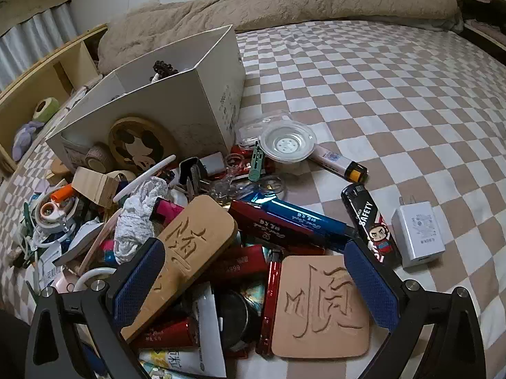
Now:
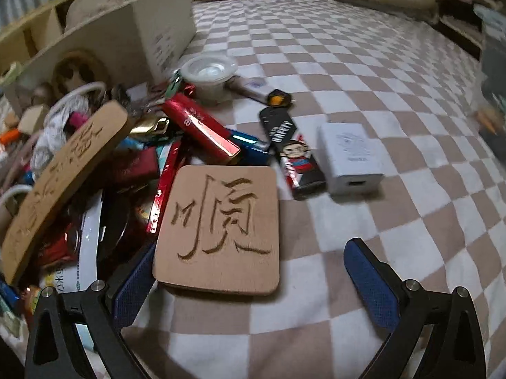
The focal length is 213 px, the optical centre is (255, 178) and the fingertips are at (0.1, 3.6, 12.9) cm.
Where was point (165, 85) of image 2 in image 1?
[238, 152]
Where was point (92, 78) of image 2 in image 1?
[157, 145]
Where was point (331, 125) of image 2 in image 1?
[407, 208]
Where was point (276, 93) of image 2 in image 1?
[353, 167]
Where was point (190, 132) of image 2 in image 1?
[290, 227]
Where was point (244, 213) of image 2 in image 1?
[343, 298]
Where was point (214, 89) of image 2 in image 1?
[295, 164]
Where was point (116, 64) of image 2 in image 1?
[184, 131]
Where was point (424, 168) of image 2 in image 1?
[473, 227]
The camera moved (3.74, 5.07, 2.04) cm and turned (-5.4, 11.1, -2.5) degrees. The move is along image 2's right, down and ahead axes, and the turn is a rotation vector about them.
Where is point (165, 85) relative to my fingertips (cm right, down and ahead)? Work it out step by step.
In image 1: (238, 152)
Lens distortion: too large to triangulate
Depth ≈ 19.4 cm
Right of the camera ≈ -9.5 cm
Down from the camera ≈ -9.8 cm
Offset = (right, down, depth) − fingertips = (-9.5, -9.8, 19.4) − (0.1, 3.6, 12.9) = (-9.6, -13.4, 6.5) cm
Between the fingers? no
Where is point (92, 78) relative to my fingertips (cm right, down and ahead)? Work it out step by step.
In image 1: (157, 145)
Lens distortion: too large to triangulate
Depth ≈ 16.4 cm
Right of the camera ≈ -18.2 cm
Down from the camera ≈ -11.1 cm
Offset = (right, down, depth) − fingertips = (-18.2, -11.1, 16.4) − (0.1, 3.6, 12.9) = (-18.3, -14.7, 3.5) cm
Between the fingers? no
